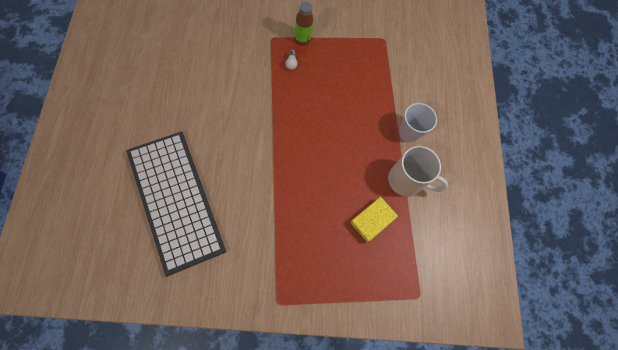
The camera is separated from the keyboard @ x=175, y=203 by 81.8 cm.
The bottle @ x=304, y=24 sits 91.8 cm from the camera.
Of the two, the spot at pixel x=383, y=201 and the spot at pixel x=582, y=206, the farther is the spot at pixel x=582, y=206.
Relative to the camera, the mug @ x=418, y=169 sits at a depth of 90.4 cm.
The sponge @ x=373, y=220 is at a depth of 83.0 cm.
